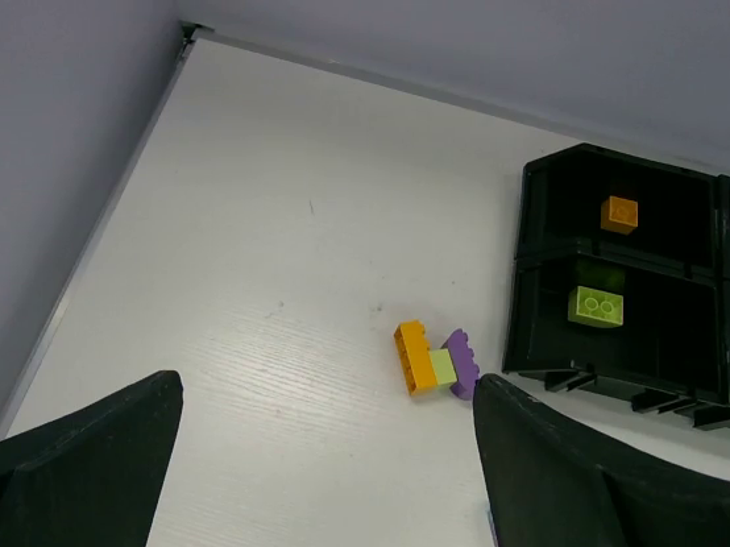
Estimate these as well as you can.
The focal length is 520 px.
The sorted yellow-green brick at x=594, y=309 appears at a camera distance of 506 mm.
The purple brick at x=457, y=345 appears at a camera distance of 472 mm.
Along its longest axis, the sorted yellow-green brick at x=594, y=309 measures 53 mm.
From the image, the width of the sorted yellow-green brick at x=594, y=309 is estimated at 37 mm.
